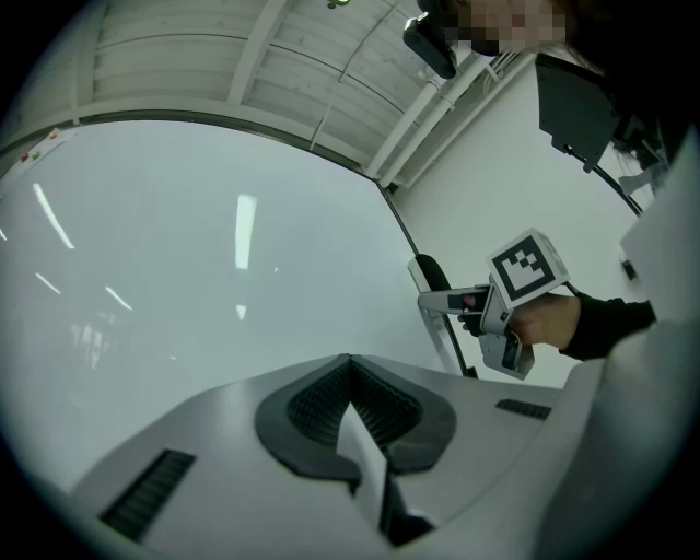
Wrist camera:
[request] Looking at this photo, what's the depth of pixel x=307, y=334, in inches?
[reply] 5.8in
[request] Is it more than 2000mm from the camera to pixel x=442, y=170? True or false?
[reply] false
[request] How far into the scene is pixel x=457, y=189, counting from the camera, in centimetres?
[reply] 112.0cm
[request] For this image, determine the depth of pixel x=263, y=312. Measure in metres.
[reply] 0.136m
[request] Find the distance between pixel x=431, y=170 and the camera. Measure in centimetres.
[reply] 131.4cm
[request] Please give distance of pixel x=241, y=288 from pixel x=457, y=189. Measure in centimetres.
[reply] 158.0cm
